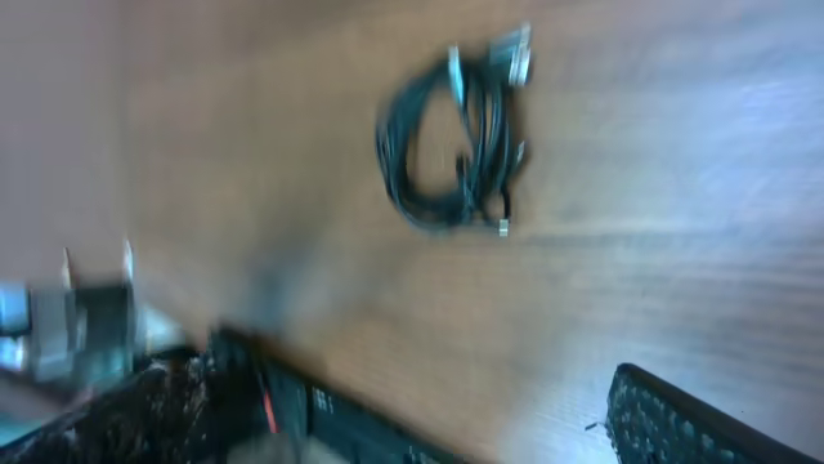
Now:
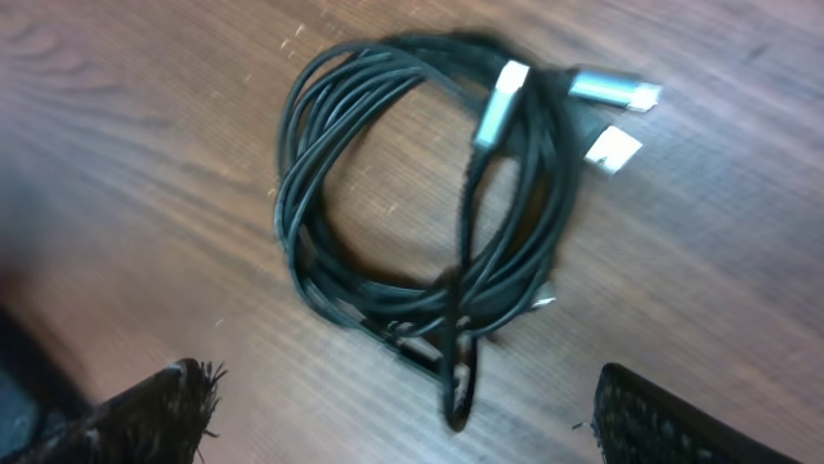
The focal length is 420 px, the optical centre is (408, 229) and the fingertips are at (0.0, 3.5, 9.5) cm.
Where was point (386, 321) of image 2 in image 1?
[454, 208]
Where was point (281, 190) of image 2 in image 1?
[384, 175]
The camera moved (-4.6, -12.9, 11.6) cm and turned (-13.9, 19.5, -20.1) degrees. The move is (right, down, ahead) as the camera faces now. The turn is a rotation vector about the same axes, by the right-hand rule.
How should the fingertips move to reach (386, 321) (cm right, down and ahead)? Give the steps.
In image 1: (454, 208)
Lens distortion: small
Without the rotation = (454, 208) rotated by (13.9, -19.5, 20.1) degrees = (334, 95)
Parallax in y = 95 - 321 = -226 px
Pixels from centre = 95 - 229 = -134 px
Depth = (focal length · move down - pixels from centre · move ahead) / parallax = (420 · (-12.9) - (-134) · 11.6) / (-226) = (-5418 - (-1554.4)) / (-226) = -3863.6 / (-226) = 17.1 cm
Right of the camera = (x - centre x) · depth / focal length = (386 - 408) · 17.1 / 420 = -0.9 cm
Down from the camera = (y - centre y) · depth / focal length = (321 - 229) · 17.1 / 420 = 3.7 cm
From the fingertips = (right, down, depth) - fingertips = (-0.9, 3.7, 17.1) - (0.0, 3.5, 9.5) = (-0.9, 0.2, 7.6) cm
Would closing now pinch that exact spot? no
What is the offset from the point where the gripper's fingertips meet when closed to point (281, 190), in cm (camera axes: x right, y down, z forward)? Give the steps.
In image 1: (384, 175)
Lens distortion: small
Without the rotation = (384, 175) rotated by (13.9, -19.5, 20.1) degrees = (271, 25)
Parallax in y = 25 - 190 = -165 px
Pixels from centre = 25 - 229 = -204 px
Depth = (focal length · move down - pixels from centre · move ahead) / parallax = (420 · (-12.9) - (-204) · 11.6) / (-165) = (-5418 - (-2366.4)) / (-165) = -3051.6 / (-165) = 18.5 cm
Right of the camera = (x - centre x) · depth / focal length = (281 - 408) · 18.5 / 420 = -5.6 cm
Down from the camera = (y - centre y) · depth / focal length = (190 - 229) · 18.5 / 420 = -1.7 cm
From the fingertips = (right, down, depth) - fingertips = (-5.6, -1.7, 18.5) - (0.0, 3.5, 9.5) = (-5.6, -5.2, 9.0) cm
Would closing now pinch that exact spot? no
